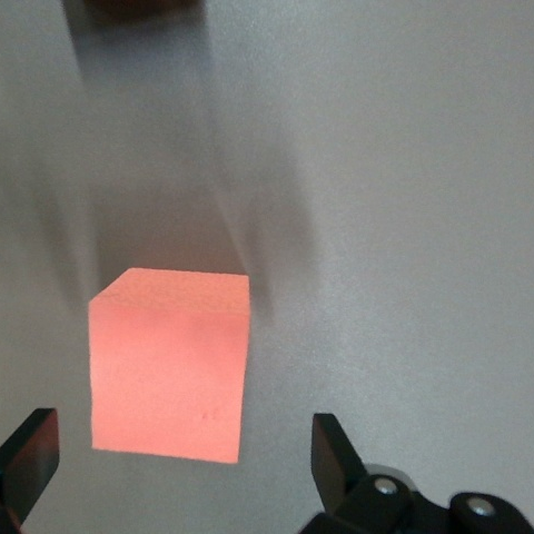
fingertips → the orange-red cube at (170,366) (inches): 1.1
